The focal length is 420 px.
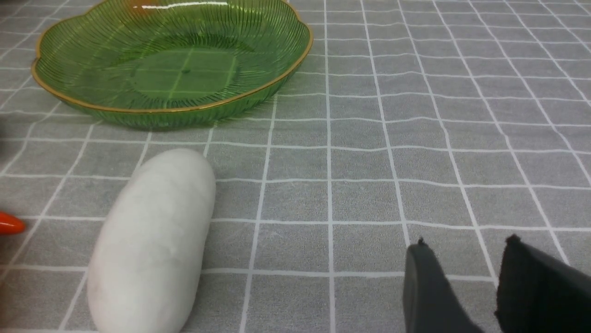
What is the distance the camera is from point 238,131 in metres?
0.341

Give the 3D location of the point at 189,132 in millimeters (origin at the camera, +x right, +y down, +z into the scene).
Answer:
(-93, -34, 339)

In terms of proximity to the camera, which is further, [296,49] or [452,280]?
[296,49]

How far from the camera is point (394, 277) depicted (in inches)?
9.61

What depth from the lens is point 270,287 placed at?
239 mm

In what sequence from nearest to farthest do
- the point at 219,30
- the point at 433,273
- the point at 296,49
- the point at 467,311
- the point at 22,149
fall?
the point at 433,273 < the point at 467,311 < the point at 22,149 < the point at 296,49 < the point at 219,30

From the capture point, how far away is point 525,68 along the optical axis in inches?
16.19

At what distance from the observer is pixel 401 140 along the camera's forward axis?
335 mm

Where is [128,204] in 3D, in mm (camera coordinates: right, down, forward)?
(-92, 16, 220)

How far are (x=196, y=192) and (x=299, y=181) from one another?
0.084 meters

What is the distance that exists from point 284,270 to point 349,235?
48 mm

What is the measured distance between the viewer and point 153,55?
434 millimetres

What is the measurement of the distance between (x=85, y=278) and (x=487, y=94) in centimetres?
34.7

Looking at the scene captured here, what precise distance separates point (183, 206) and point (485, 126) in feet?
0.827

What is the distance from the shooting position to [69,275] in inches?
9.62

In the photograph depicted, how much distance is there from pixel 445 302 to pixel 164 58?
0.408 metres

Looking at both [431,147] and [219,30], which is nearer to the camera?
[431,147]

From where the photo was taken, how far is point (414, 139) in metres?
0.334

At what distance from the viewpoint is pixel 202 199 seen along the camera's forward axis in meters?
0.244

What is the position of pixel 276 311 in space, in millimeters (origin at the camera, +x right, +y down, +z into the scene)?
(-15, 75, 228)

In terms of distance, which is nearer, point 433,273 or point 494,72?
point 433,273

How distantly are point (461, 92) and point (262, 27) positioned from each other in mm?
214

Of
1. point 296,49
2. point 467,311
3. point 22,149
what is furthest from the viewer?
point 296,49
